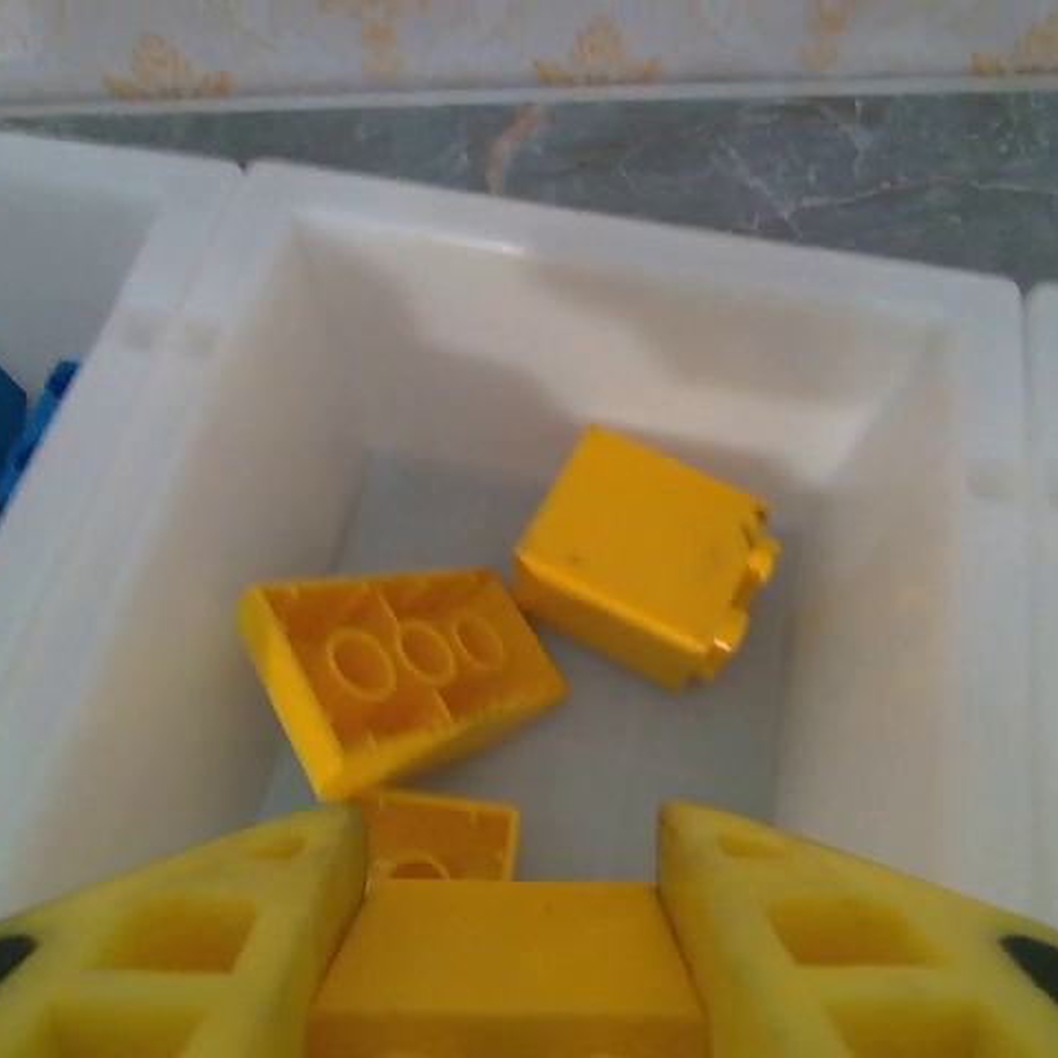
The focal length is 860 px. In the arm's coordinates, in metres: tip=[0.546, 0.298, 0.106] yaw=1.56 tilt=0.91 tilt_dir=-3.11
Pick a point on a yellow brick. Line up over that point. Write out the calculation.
Yellow brick: at (514, 970)
Where the gripper would land: (535, 886)
Offset right in the image ≈ 0.001 m
Offset up in the image ≈ -0.011 m
Image right, in the arm's axes = (cos(yaw), sin(yaw)) = (cos(1.56), sin(1.56)) = (0.011, 1.000)
Image up, in the arm's axes = (-sin(yaw), cos(yaw)) = (-1.000, 0.011)
Move = offset right * image right + offset up * image up = 0.001 * (0.011, 1.000) + (-0.011) * (-1.000, 0.011) = (0.011, 0.001) m
New position = tip + move = (0.546, 0.298) + (0.011, 0.001) = (0.557, 0.299) m
Length of the move = sqrt(0.011^2 + 0.001^2) = 0.011 m
Lined up before moving (within 0.02 m)? 0.011 < 0.02, so yes
